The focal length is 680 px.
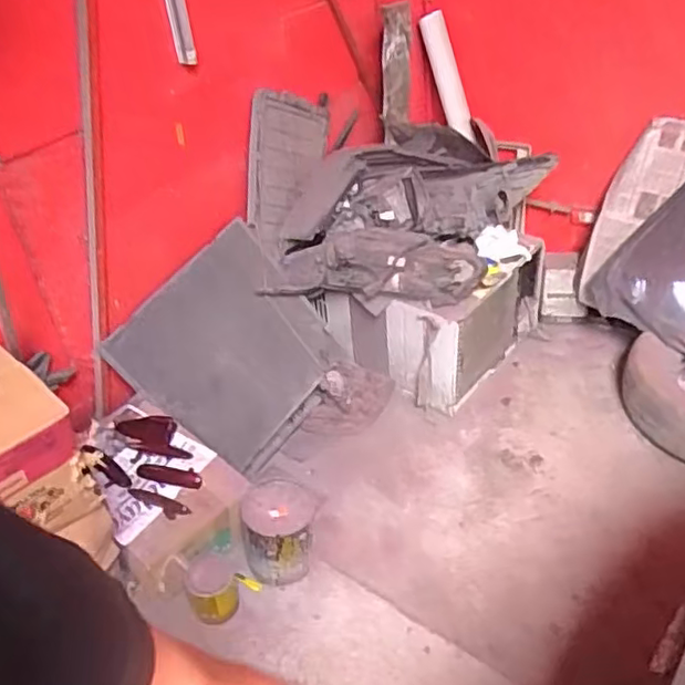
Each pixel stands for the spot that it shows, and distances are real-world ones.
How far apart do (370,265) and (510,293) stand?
0.45m

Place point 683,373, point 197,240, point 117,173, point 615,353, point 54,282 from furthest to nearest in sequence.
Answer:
1. point 615,353
2. point 683,373
3. point 197,240
4. point 117,173
5. point 54,282

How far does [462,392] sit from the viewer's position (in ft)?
6.78

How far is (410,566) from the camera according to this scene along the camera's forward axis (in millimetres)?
1671

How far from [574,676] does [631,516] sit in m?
0.47

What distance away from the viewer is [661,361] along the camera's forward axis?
196.8 cm

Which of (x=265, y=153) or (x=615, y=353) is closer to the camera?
(x=265, y=153)

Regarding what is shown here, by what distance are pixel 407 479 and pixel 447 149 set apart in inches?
37.30

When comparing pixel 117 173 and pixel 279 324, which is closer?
pixel 117 173

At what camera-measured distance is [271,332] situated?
72.11 inches

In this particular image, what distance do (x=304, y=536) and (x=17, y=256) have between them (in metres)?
0.81

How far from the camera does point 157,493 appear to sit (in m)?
1.47

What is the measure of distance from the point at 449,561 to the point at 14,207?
1.26 metres

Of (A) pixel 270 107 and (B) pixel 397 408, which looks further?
(B) pixel 397 408

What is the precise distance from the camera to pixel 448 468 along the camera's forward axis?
1885 mm

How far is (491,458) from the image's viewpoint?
189.9 cm

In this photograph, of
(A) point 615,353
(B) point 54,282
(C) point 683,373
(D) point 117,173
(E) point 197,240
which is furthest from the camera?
(A) point 615,353

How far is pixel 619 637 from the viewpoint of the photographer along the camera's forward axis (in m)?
1.43

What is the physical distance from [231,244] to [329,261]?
0.865ft

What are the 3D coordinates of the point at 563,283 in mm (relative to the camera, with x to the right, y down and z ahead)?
(722, -191, 2203)

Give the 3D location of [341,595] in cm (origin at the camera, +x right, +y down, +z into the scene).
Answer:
(-0.3, 57.0, 151.0)

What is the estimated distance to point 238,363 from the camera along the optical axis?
1.76 metres

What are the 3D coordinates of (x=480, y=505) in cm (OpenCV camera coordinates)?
(37.0, 43.6, 179.7)
